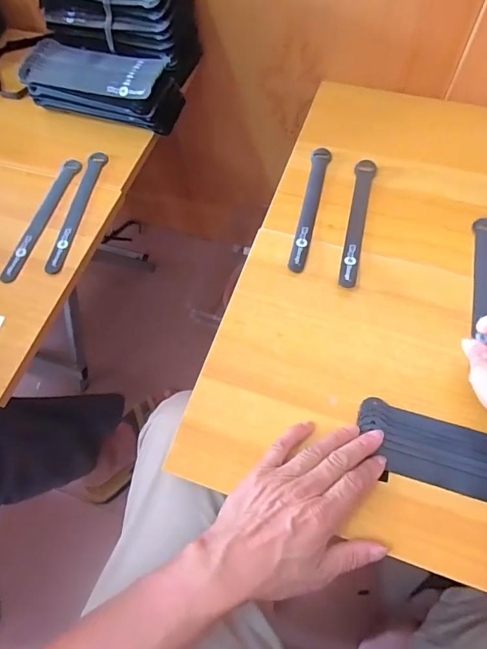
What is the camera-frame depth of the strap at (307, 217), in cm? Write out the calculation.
Opposite edges: (323, 148), (292, 271)
Actual span parallel to the image plane ≈ 16.0 cm
Apparent span = √((323 − 292)² + (271 − 148)²) = 127 px
Focal length ≈ 410 px
Depth = focal length × actual span ÷ apparent span = 410 × 16.0 ÷ 127 = 51.7 cm
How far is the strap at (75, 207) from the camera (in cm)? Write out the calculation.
Opposite edges: (101, 152), (48, 274)
Actual span parallel to the image plane ≈ 17.2 cm
Apparent span = √((101 − 48)² + (274 − 152)²) = 133 px
Depth = focal length × actual span ÷ apparent span = 410 × 17.2 ÷ 133 = 53.0 cm
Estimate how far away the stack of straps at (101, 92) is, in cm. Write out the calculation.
Opposite edges: (20, 65), (184, 104)
Actual span parallel to the image plane ≈ 24.4 cm
Apparent span = √((184 − 20)² + (104 − 65)²) = 169 px
Depth = focal length × actual span ÷ apparent span = 410 × 24.4 ÷ 169 = 59.2 cm
